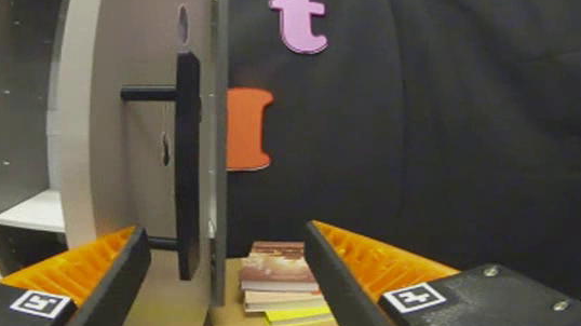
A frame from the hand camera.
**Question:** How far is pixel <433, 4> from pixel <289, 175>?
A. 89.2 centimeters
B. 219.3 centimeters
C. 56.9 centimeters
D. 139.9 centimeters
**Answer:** A. 89.2 centimeters

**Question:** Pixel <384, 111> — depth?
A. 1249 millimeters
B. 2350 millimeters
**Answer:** A. 1249 millimeters

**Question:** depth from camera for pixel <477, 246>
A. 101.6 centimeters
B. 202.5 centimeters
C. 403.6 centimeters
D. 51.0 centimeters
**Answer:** A. 101.6 centimeters

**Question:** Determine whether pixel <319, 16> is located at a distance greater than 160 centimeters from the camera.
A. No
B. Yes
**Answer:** A. No

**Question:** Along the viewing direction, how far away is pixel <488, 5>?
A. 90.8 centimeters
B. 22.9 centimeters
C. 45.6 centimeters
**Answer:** A. 90.8 centimeters

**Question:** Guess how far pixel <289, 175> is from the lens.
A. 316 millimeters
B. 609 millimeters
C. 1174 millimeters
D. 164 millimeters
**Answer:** C. 1174 millimeters

